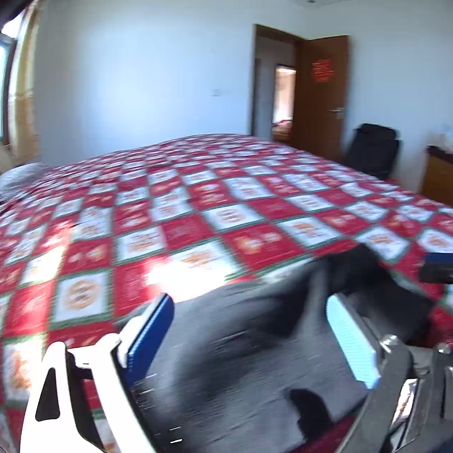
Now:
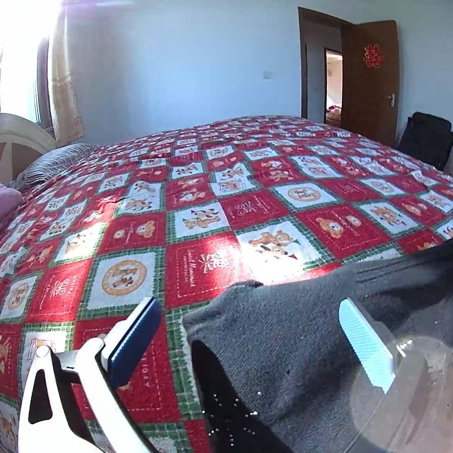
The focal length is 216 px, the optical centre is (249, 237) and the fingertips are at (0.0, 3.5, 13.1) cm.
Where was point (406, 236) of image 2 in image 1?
[322, 247]
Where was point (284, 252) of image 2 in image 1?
[208, 268]
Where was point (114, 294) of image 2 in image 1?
[74, 308]
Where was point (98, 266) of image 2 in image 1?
[59, 286]
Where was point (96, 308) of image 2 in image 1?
[62, 320]
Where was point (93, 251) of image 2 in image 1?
[54, 273]
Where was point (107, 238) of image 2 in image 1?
[65, 261]
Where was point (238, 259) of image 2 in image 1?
[169, 276]
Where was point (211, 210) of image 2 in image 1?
[150, 234]
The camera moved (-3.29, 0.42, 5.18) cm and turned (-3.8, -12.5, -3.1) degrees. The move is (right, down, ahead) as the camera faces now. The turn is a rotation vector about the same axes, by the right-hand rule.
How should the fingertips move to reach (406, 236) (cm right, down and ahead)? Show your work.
Same point in image 1: (322, 247)
Lens distortion: too large to triangulate
Depth by eye ≈ 23.3 cm
Right of the camera ≈ 21.2 cm
Down from the camera ≈ -0.1 cm
From the fingertips = (right, down, depth) − fingertips = (21.2, -0.1, 23.3) − (0.0, 3.5, 13.1) = (21.2, -3.6, 10.2) cm
Between the fingers? no
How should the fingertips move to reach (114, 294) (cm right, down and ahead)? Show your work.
Same point in image 1: (74, 308)
Lens distortion: too large to triangulate
Depth by eye ≈ 17.6 cm
Right of the camera ≈ -13.2 cm
Down from the camera ≈ 5.6 cm
From the fingertips = (right, down, depth) − fingertips = (-13.2, 5.6, 17.6) − (0.0, 3.5, 13.1) = (-13.2, 2.1, 4.5) cm
Between the fingers? no
